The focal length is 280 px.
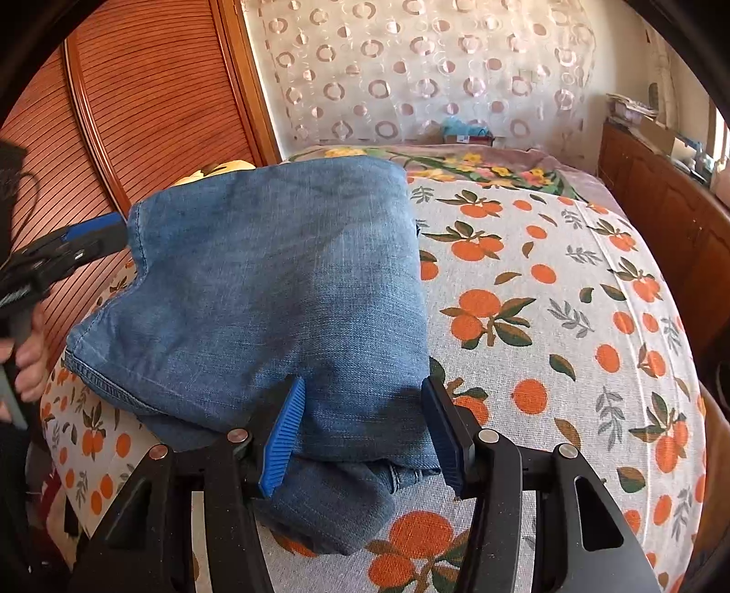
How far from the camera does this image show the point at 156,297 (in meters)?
0.186

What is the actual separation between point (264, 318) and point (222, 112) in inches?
45.29

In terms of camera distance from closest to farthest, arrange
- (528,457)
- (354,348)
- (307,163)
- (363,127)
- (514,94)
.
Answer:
(528,457) < (354,348) < (307,163) < (514,94) < (363,127)

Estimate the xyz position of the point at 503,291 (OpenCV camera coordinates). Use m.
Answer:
(0.098, -0.014, 0.182)

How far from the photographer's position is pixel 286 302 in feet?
0.500

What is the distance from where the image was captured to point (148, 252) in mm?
214

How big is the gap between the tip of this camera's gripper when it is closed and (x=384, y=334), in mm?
28

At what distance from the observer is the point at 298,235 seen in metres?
0.189

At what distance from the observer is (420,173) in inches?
35.33

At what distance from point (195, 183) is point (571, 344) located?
34.0 centimetres

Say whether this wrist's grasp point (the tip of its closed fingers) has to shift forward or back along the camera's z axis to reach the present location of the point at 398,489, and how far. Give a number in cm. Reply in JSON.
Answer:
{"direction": "back", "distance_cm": 2.0}

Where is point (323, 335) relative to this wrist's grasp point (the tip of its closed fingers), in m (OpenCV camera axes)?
(-0.020, -0.026, 0.004)

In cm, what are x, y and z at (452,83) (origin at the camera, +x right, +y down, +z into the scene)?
(55.3, -142.1, 126.7)

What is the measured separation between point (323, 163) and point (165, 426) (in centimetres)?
23.6

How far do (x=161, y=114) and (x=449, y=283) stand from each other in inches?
40.08

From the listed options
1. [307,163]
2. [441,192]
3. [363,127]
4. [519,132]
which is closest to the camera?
[307,163]

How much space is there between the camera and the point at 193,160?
77.0 cm

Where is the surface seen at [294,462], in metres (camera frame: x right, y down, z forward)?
(-0.030, 0.066, 0.109)

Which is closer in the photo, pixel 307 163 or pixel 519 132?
pixel 307 163

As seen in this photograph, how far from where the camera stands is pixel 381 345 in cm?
13.1

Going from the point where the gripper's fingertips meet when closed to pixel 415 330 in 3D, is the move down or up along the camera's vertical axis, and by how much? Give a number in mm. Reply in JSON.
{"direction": "up", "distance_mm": 27}

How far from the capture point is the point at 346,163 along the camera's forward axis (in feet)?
0.736

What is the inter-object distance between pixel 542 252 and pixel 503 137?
1.777m

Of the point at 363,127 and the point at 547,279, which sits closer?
the point at 547,279

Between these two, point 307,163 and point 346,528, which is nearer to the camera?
point 346,528

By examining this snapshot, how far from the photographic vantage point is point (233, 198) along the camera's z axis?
22.6 centimetres

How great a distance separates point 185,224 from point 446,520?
299 mm
